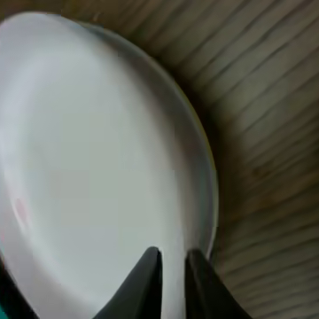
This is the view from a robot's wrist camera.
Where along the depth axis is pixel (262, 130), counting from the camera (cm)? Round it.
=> 15
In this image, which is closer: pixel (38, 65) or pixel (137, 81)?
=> pixel (137, 81)
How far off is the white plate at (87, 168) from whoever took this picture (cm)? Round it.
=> 19
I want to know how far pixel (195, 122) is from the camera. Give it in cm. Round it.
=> 16
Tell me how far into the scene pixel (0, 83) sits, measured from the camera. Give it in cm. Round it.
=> 19
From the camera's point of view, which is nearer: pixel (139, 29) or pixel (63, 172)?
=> pixel (139, 29)
